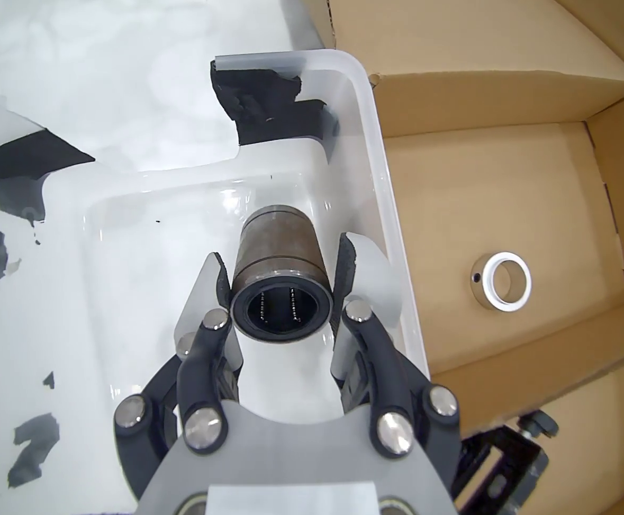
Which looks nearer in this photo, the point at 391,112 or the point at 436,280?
the point at 391,112

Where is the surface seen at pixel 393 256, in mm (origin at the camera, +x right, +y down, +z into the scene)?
(36, 0, 113)

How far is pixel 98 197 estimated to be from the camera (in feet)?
0.591

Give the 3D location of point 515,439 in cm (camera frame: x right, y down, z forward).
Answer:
(14.0, 12.5, 16.4)

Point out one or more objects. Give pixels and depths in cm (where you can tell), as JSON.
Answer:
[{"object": "dark metal cylinder bearing", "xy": [276, 262], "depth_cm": 10.9}, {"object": "clear plastic bin", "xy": [365, 108]}, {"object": "silver ring collar", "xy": [500, 281]}]

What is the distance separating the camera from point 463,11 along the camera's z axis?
0.621 ft

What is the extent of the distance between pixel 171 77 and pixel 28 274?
0.185 m

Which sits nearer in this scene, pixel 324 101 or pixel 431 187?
pixel 324 101

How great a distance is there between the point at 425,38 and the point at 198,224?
0.685 feet

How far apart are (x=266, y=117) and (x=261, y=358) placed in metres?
0.159

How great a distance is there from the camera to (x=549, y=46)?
183mm

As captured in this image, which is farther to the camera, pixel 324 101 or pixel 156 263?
pixel 156 263

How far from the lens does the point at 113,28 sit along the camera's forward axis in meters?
0.190

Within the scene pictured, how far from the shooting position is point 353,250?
0.346ft

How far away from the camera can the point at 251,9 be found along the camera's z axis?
208 millimetres

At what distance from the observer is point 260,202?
196 mm

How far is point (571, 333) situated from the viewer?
0.214m

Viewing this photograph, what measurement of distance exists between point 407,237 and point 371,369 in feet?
0.515
